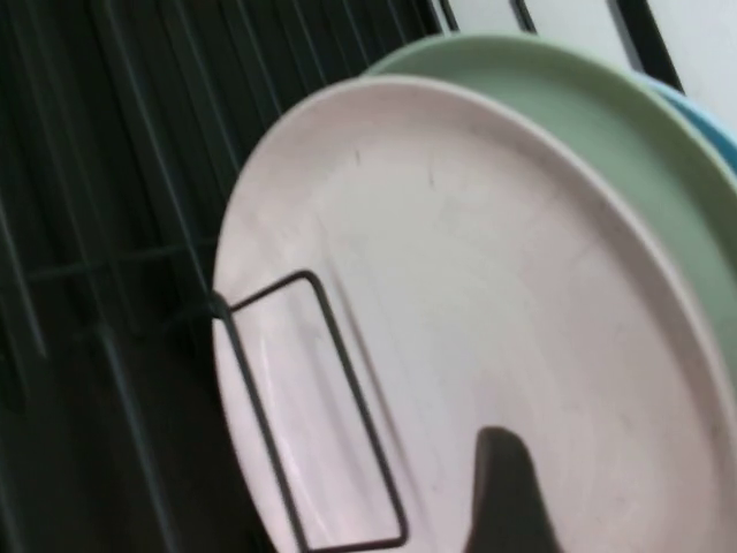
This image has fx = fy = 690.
Estimate the camera's range to point column 45, row 389.
[A] 25 centimetres [B] 57 centimetres [C] 86 centimetres [D] 38 centimetres
Answer: A
How much distance separates the camera from point column 33, row 73?
[A] 29 centimetres [B] 14 centimetres
Answer: A
Point column 74, row 340 — depth?
[A] 48 centimetres [B] 27 centimetres
Answer: B
I need to know which of point column 301, row 466 and point column 43, row 81 is farther from the camera.
[A] point column 301, row 466 [B] point column 43, row 81
Answer: B
Tell me the distance between the camera and point column 191, row 438.
[A] 28 centimetres [B] 40 centimetres [C] 84 centimetres [D] 58 centimetres
Answer: A
Where along the depth axis is point column 516, row 354, counting from the camera?
[A] 38 centimetres [B] 18 centimetres
Answer: B
